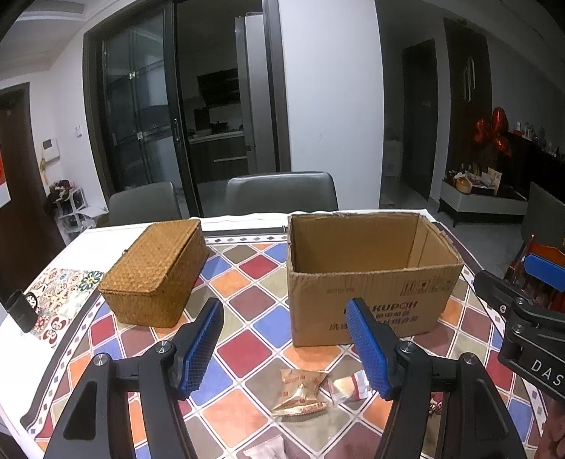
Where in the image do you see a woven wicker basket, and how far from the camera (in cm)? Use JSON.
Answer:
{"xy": [156, 272], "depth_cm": 35.6}

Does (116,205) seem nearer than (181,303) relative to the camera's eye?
No

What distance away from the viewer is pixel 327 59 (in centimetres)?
106.1

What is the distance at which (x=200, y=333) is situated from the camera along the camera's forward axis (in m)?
0.084

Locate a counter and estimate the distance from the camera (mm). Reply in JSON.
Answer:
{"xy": [250, 284], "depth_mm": 456}

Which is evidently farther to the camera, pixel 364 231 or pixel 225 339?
pixel 364 231

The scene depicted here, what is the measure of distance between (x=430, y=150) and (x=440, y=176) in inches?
16.73

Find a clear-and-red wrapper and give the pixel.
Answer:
[348, 387]

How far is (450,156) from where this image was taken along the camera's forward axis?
6.320ft

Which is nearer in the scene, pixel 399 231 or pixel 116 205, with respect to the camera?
pixel 399 231

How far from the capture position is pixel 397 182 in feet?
10.307

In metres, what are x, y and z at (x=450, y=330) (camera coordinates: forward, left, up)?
(0.294, -0.291, -0.169)

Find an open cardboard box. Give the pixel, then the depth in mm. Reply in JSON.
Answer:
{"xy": [367, 287], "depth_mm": 246}

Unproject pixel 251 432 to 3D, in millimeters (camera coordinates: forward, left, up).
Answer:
(204, 39, -249)

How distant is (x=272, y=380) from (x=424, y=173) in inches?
123.13

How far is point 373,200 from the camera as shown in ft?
4.898

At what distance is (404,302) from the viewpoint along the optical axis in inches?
10.13

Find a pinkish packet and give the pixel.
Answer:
(273, 457)

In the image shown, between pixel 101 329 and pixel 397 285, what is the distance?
1.777 feet

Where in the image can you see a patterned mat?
[61, 295]

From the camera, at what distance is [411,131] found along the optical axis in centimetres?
278.5

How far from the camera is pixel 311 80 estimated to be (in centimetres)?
113.6

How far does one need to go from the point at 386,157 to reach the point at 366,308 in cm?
362.5
